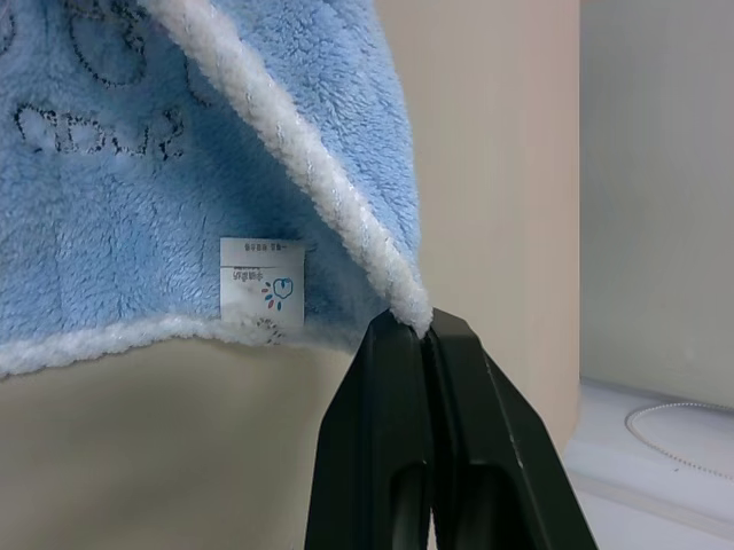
- the small white label at (262,279) z-depth: 11 cm.
- which farther point (158,114) vs point (478,361): Point (158,114).
- point (354,169) z-depth: 10 cm.
